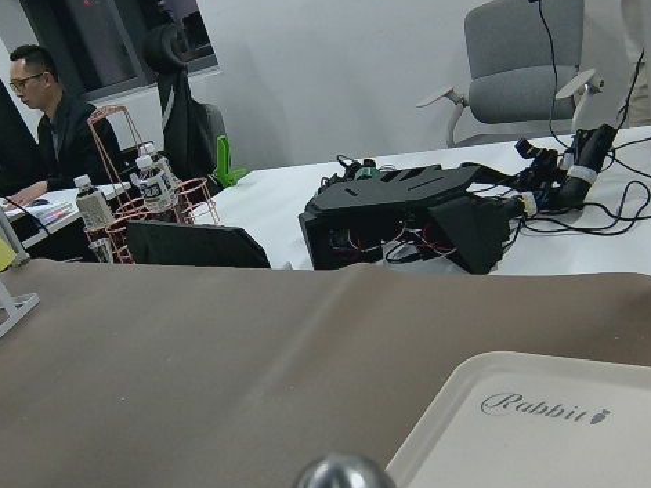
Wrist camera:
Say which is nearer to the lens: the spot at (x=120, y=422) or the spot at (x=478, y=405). The spot at (x=478, y=405) is in front.
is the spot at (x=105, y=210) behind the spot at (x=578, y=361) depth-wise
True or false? True
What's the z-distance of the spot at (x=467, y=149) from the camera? 138.1cm or so.
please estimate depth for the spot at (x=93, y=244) Depth: 121.2cm.
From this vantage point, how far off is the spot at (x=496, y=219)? It's roughly 88.6cm from the lens.
